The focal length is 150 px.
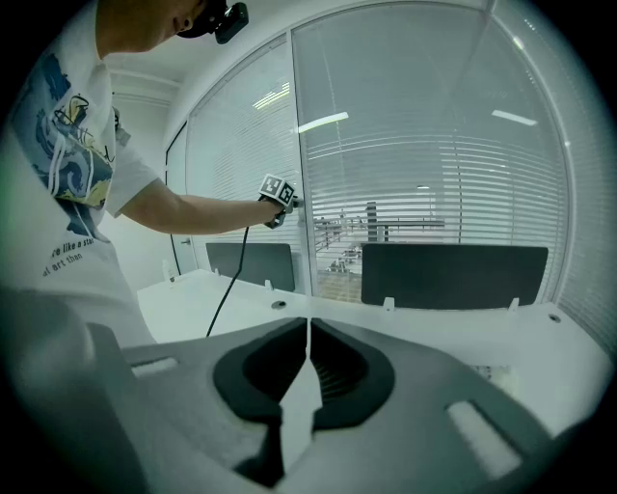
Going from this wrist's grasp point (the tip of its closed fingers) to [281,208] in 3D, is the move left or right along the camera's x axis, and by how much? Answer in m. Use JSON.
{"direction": "left", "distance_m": 0.080}

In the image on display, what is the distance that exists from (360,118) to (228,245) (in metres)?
0.96

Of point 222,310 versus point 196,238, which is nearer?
point 222,310

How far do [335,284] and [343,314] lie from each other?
135 mm

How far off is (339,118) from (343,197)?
0.33m

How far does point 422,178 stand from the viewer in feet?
1.29

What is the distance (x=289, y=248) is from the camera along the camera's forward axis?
641 mm

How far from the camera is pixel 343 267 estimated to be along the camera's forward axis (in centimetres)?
57.4

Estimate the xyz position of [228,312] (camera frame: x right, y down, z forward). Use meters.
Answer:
(-0.353, 0.296, 0.550)

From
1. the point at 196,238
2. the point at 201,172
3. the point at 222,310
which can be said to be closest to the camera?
the point at 222,310

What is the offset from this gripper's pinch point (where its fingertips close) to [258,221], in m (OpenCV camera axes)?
(-0.137, -0.117, 0.292)

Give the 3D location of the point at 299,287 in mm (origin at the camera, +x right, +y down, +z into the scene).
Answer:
(-48, 206, 681)

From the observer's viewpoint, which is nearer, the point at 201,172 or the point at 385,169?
the point at 385,169

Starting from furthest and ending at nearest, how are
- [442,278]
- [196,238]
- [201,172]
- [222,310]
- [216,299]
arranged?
[196,238], [201,172], [216,299], [222,310], [442,278]

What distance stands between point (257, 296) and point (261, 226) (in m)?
0.35

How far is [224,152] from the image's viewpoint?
786mm

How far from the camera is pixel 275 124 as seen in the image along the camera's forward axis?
0.59 meters

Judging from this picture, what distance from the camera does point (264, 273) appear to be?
74.1cm

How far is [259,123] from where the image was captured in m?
0.63

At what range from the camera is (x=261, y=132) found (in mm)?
634

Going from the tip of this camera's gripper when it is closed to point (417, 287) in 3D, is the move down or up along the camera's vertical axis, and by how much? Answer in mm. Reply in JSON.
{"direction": "down", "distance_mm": 97}

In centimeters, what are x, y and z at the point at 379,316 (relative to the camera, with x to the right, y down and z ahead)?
(24.6, 25.6, 45.2)

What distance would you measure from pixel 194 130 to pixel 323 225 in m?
1.57

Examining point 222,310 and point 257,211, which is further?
point 222,310

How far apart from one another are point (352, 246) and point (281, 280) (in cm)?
38.1

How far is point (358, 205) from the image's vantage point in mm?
514

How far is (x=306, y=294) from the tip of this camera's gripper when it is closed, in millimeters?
587
